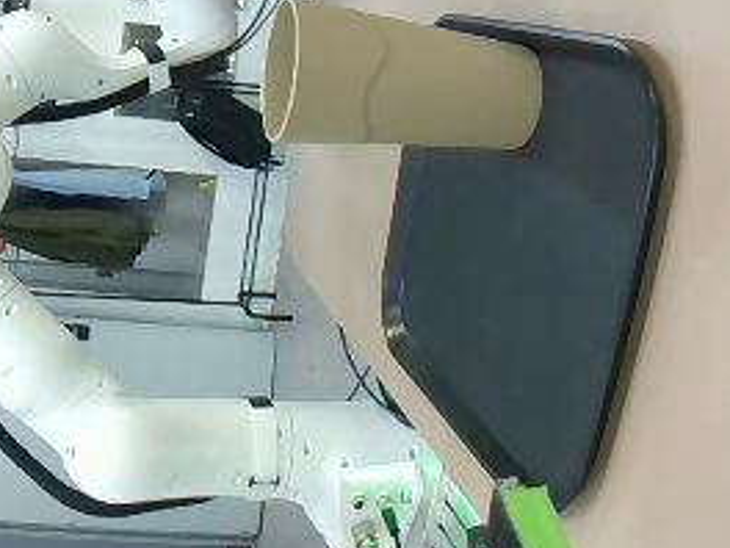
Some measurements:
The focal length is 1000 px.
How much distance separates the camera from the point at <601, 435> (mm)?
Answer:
508 mm
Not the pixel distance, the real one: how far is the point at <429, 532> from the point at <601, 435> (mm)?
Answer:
574 mm
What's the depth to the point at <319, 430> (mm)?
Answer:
1069 mm
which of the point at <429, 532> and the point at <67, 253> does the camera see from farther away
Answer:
the point at <67, 253>
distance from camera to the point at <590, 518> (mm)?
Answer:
520 mm
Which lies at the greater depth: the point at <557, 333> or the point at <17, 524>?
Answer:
the point at <17, 524>
